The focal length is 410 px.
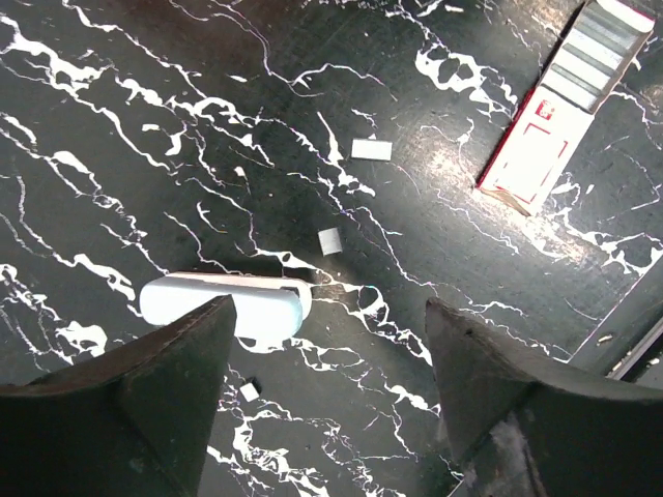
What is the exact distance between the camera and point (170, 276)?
263 millimetres

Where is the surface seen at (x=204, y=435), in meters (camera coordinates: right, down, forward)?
(-0.037, 0.053, 0.117)

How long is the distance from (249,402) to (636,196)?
0.979 feet

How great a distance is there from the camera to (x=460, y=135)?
257 millimetres

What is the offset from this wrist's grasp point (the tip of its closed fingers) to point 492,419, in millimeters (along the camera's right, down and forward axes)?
(37, 17, -62)

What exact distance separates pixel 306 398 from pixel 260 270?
10.0 centimetres

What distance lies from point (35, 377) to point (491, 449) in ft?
1.156

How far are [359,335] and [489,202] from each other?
0.411 ft

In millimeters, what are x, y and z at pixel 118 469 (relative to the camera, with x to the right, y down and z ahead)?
(-38, 39, 71)

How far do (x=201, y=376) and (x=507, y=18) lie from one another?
0.862 ft

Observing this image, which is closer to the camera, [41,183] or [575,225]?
[575,225]

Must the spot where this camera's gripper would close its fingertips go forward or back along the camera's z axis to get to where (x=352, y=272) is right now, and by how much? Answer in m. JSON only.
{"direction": "forward", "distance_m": 0.128}

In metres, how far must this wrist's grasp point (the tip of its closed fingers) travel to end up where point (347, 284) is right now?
0.130

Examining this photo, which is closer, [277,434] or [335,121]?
[335,121]

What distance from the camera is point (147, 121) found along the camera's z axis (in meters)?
0.272

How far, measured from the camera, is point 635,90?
0.800ft

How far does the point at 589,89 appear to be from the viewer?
24.0cm

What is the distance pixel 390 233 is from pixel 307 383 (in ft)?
0.408

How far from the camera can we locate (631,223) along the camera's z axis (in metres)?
0.257

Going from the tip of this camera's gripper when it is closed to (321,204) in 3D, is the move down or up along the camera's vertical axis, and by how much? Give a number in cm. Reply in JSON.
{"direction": "up", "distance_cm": 5.1}

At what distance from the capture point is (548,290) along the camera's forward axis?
0.268 meters

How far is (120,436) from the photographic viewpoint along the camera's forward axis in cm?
7.1

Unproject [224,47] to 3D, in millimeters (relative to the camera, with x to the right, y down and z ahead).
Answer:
(-71, -133, 260)

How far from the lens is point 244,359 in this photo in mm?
294

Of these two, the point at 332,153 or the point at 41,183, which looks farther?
the point at 41,183
